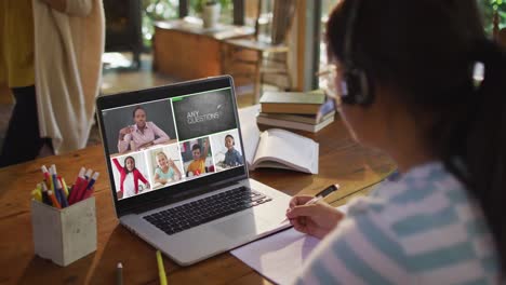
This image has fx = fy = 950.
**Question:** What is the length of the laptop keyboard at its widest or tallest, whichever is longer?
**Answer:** around 0.25 m

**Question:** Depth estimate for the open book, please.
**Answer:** The depth is 2.22 m.

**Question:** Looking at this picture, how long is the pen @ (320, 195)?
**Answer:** 0.14 m end to end.

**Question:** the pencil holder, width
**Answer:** roughly 0.10 m

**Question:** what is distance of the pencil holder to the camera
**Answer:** I'd estimate 1.71 m.

